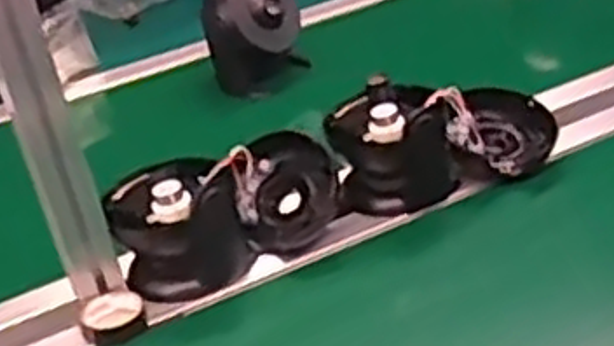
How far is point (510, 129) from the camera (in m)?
1.060
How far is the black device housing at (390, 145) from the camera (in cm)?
103.6
